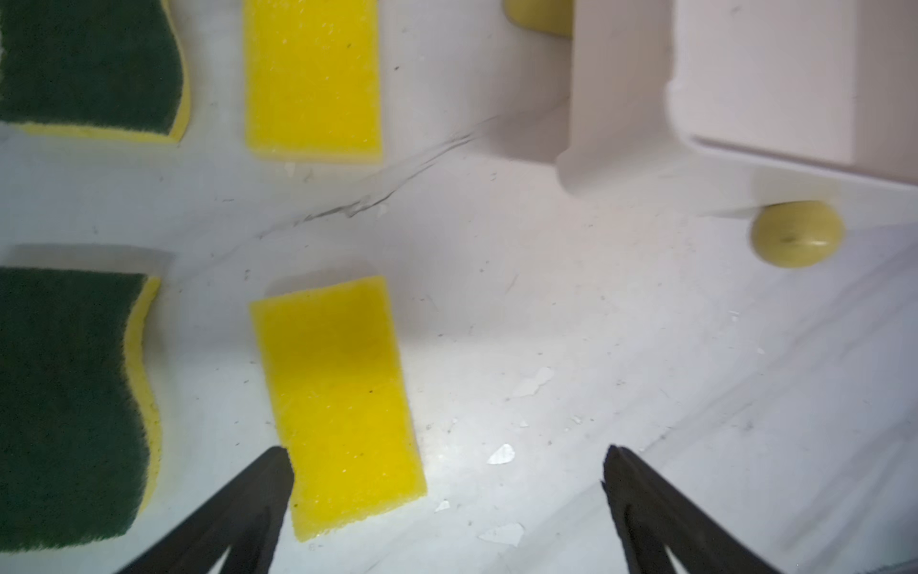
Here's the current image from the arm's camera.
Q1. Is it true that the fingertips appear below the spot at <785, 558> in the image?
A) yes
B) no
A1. B

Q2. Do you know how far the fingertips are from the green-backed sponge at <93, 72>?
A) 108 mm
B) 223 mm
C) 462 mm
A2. B

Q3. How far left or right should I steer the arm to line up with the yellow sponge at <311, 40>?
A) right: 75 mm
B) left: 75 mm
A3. B

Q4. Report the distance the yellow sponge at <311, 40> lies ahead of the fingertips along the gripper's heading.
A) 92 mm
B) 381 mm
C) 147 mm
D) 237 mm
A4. C

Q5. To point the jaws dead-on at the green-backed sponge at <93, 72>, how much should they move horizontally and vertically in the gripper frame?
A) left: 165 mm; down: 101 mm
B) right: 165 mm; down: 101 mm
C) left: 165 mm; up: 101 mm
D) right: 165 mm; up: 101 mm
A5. C

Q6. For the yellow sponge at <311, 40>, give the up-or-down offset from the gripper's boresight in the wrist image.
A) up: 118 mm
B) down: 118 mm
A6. A

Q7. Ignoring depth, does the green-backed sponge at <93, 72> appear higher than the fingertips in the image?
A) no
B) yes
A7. B

